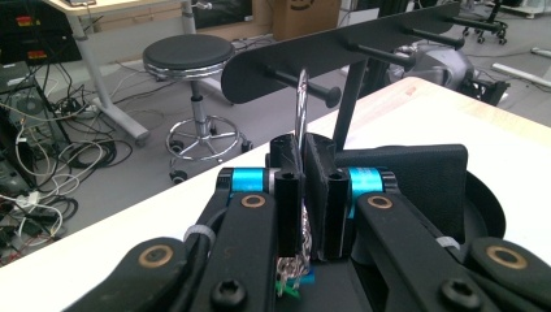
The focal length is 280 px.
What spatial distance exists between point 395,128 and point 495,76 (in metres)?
2.28

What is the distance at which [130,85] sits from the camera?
1841mm

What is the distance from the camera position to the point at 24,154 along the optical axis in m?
1.16

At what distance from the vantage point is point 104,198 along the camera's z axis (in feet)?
3.66

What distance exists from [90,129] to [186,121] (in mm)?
511

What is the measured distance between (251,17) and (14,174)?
6.812 ft

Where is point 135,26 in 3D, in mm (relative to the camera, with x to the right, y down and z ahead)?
(-720, -665, 1451)

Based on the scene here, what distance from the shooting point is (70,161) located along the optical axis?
4.174 ft

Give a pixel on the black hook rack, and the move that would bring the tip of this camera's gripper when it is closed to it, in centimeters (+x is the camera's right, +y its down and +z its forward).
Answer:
(338, 50), offset (2.8, -6.9, 5.6)

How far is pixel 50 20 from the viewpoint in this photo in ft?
6.19

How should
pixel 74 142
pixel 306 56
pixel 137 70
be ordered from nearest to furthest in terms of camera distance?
pixel 306 56
pixel 74 142
pixel 137 70

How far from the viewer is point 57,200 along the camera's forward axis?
1.11m

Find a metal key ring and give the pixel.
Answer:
[300, 98]

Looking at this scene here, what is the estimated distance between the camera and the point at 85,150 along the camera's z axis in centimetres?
134.0

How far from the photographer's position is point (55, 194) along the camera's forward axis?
3.684 ft

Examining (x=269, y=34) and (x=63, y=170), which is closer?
(x=63, y=170)

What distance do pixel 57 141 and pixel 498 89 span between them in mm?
2277

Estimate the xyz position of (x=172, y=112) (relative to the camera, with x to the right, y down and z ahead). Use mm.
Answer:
(-584, -241, 1605)

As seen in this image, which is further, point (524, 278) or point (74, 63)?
point (74, 63)
